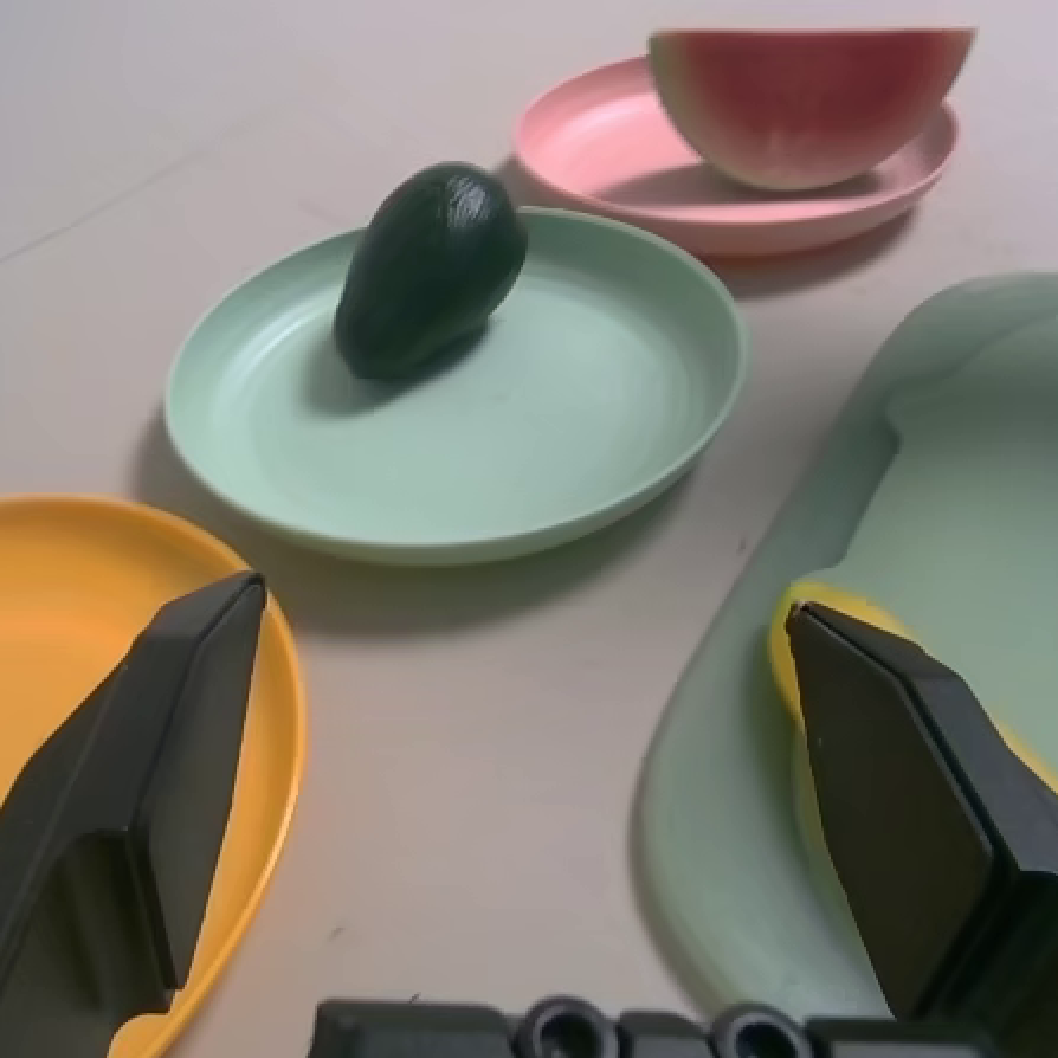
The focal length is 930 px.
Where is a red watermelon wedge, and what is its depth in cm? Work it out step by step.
Pixel: (805, 100)
Edge pixels: (663, 111), (936, 111)
Apparent size = 936 − 663 = 273 px
Real size ≈ 11.3 cm
Depth = focal length × real size / apparent size = 930 × 11.3 / 273 = 38.5 cm
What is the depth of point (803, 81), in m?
0.380
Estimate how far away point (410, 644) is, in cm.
26.6
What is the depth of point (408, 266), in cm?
32.4
